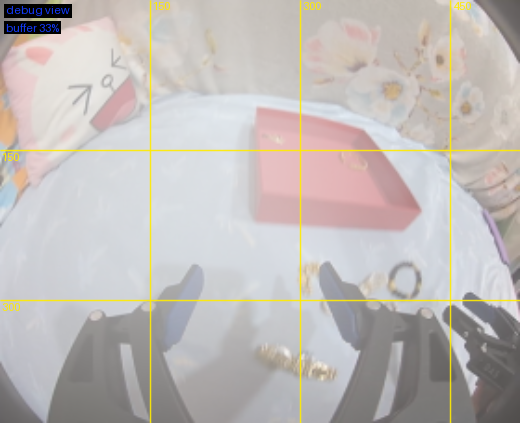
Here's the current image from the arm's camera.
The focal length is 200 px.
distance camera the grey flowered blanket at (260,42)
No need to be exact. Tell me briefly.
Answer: About 13 inches.
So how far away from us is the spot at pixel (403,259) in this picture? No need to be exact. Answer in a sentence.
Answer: The spot at pixel (403,259) sits about 9 inches away.
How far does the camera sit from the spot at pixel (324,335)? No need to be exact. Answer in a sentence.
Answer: It's 6 inches away.
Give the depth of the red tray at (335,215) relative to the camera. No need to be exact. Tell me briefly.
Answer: Around 9 inches.
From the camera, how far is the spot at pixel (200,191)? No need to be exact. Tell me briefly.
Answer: Depth: 10 inches.
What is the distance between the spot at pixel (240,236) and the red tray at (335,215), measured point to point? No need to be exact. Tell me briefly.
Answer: Best guess: 4 inches.
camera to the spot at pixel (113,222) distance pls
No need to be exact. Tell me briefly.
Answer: 7 inches or so.
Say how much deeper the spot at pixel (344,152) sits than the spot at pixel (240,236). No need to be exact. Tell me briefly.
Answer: Close to 6 inches.
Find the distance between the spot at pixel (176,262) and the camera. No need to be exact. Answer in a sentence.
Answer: It's roughly 7 inches from the lens.
